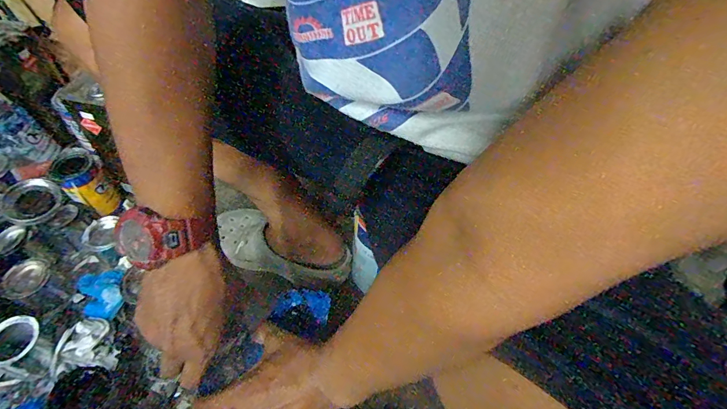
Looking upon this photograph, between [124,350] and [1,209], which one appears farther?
[1,209]

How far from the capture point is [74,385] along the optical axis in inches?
20.25

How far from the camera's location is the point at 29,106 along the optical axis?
2.357 ft

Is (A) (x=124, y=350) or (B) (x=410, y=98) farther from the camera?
(A) (x=124, y=350)

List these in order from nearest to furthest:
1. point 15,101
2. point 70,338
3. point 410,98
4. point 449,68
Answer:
point 449,68
point 410,98
point 70,338
point 15,101

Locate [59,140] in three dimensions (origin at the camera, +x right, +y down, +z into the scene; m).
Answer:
(-0.665, -0.139, 0.779)

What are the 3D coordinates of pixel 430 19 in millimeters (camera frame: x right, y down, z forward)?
(36, -101, 208)

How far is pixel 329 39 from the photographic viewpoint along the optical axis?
0.831 ft

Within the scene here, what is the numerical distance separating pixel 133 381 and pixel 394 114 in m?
0.571

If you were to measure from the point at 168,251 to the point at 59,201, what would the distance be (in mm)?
542

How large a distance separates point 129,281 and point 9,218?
0.968 feet

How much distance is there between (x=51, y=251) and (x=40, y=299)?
0.273 ft

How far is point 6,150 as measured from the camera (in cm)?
69.4

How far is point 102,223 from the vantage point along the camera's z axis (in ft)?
2.115

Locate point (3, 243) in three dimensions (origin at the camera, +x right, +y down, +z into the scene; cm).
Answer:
(-60.7, 6.6, 59.7)

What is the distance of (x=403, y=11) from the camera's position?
211 mm

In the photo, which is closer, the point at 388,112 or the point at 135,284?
the point at 388,112

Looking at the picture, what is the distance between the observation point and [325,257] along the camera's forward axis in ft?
2.034

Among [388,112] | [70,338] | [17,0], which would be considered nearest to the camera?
[388,112]

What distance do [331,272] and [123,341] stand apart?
13.70 inches

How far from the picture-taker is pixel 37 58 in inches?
28.59

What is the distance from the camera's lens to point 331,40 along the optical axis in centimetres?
25.3

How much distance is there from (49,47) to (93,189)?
343 millimetres
